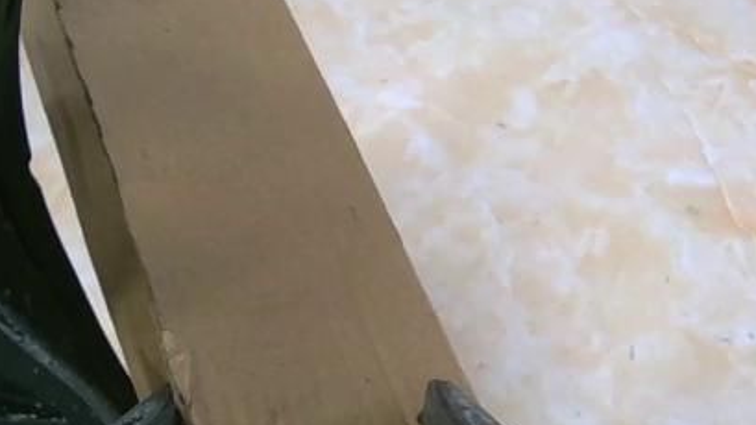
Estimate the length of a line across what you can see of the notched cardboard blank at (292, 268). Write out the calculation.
Actual size ≈ 6.0 cm
Opposite edges: (114, 328), (397, 234)
Size in pixels = sqrt((397 - 114)^2 + (328 - 234)^2) = 298 px
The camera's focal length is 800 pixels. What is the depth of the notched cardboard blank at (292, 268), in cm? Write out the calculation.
Depth = focal length * actual size / size in pixels = 800 * 6.0 / 298 = 16.1 cm
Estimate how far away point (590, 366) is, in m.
0.351
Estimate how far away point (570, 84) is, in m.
0.413
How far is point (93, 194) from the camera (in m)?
0.163
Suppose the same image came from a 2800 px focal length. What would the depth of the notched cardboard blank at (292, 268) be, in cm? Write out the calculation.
Depth = focal length * actual size / size in pixels = 2800 * 6.0 / 298 = 56.4 cm
